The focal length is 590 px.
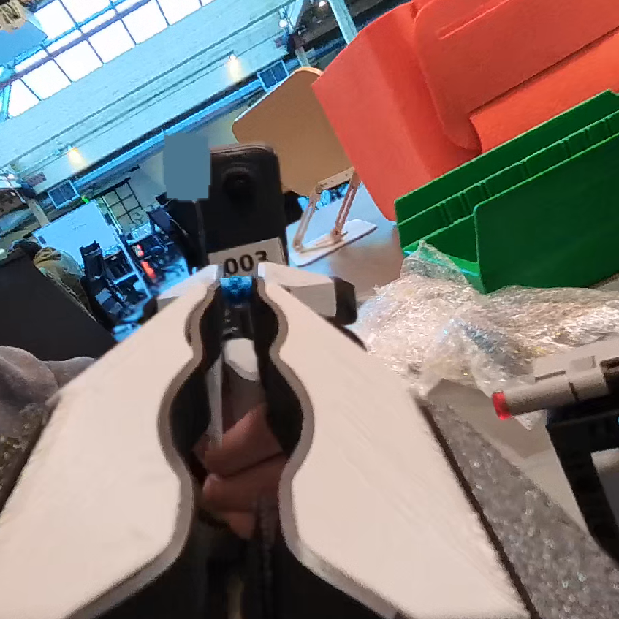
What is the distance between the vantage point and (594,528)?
0.170 meters

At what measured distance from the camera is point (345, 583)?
0.066 meters

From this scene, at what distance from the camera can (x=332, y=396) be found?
9.6 centimetres

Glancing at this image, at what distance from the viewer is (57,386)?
1.390 feet

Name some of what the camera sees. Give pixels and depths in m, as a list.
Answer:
- green bin (606,194): 0.469 m
- orange carrier (507,42): 0.651 m
